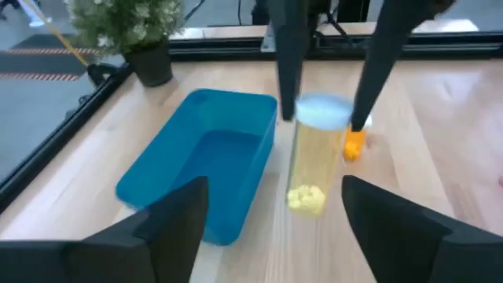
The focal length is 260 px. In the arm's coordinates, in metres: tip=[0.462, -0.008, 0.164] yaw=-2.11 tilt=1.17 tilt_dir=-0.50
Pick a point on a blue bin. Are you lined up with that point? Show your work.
Blue bin: at (212, 142)
Going straight down, the gripper lands: below the picture
Gap right in the picture ≈ -0.086 m
Gap up in the picture ≈ 0.207 m
Picture right, in the arm's axes = (cos(yaw), sin(yaw)) = (cos(-2.11), sin(-2.11)) = (-0.513, -0.858)
Picture up, in the arm's axes = (-sin(yaw), cos(yaw)) = (0.858, -0.513)
Move = gap right × picture right + gap up × picture up = -0.086 × (-0.513, -0.858) + 0.207 × (0.858, -0.513) = (0.222, -0.032) m
New position = tip + move = (0.462, -0.008) + (0.222, -0.032) = (0.684, -0.040) m
Length of the move = √(0.222² + (-0.032)²) = 0.224 m
Lined up (within 0.02 m)? 0.224 ≥ 0.02, so no
